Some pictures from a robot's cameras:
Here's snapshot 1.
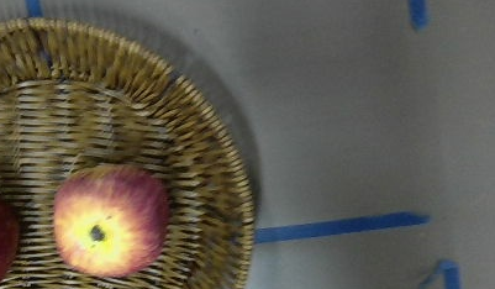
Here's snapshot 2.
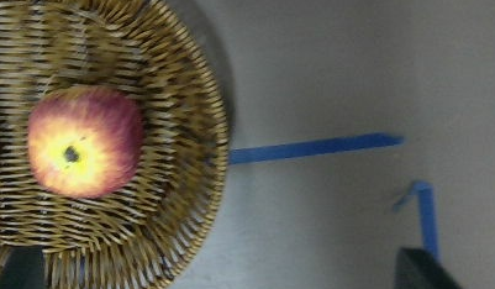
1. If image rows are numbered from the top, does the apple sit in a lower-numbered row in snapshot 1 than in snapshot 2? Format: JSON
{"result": "no"}
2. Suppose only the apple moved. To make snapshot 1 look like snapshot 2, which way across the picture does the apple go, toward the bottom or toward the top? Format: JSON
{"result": "toward the top"}
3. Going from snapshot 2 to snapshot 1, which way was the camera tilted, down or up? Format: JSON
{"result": "up"}
